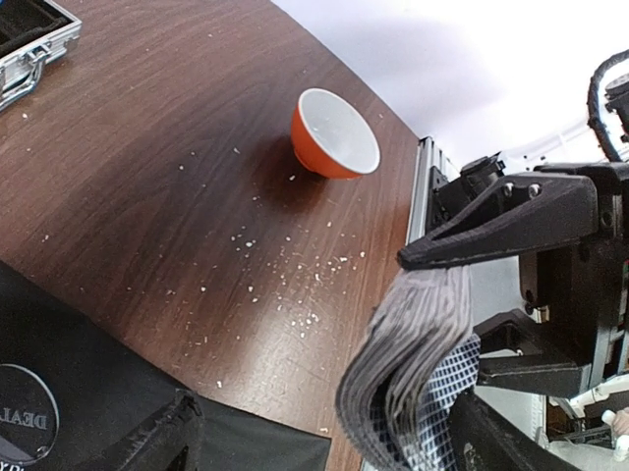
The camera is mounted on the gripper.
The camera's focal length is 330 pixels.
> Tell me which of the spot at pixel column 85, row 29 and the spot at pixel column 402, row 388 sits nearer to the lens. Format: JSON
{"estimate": "spot at pixel column 402, row 388"}
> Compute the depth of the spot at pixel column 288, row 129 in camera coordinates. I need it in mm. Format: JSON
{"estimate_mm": 379}
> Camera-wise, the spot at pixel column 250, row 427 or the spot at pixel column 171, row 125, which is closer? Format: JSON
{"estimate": "spot at pixel column 250, row 427"}
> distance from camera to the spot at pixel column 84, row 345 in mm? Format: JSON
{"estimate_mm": 156}
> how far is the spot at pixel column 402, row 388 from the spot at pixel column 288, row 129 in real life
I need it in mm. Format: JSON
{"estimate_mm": 347}
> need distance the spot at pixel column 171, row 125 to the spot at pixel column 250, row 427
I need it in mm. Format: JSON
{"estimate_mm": 265}
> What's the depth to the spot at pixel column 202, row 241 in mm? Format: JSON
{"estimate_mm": 254}
